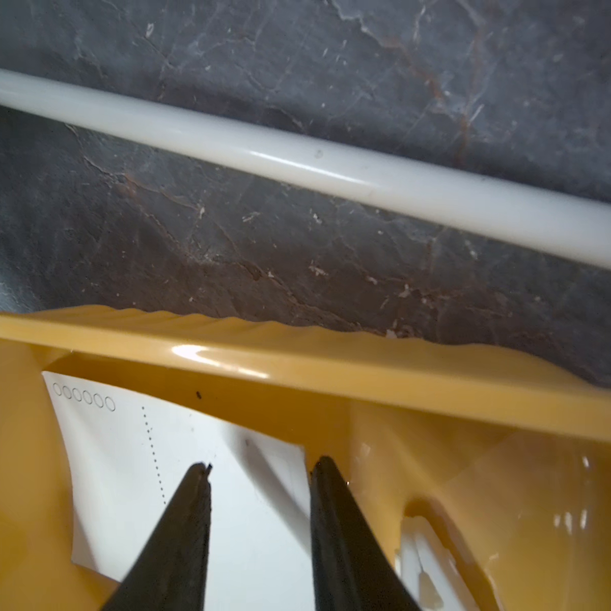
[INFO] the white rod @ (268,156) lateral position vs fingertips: Right 0.3 centimetres.
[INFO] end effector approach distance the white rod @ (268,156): 4.5 centimetres.
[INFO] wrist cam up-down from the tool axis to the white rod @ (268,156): Up 7.7 centimetres.
